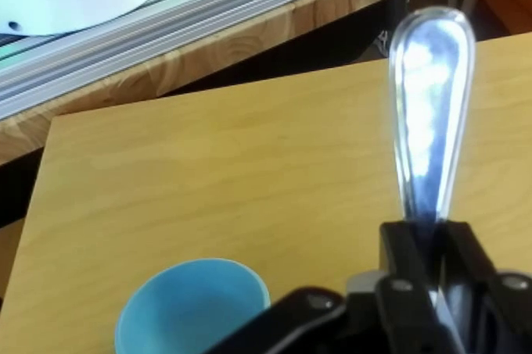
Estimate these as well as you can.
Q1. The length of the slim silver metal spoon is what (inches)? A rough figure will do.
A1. ~2 in.

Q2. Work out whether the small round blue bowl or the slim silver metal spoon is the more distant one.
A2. The small round blue bowl.

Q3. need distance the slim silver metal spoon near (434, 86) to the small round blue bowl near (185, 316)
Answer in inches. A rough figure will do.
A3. ~7 in.

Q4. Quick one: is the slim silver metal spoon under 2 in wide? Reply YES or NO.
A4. YES.

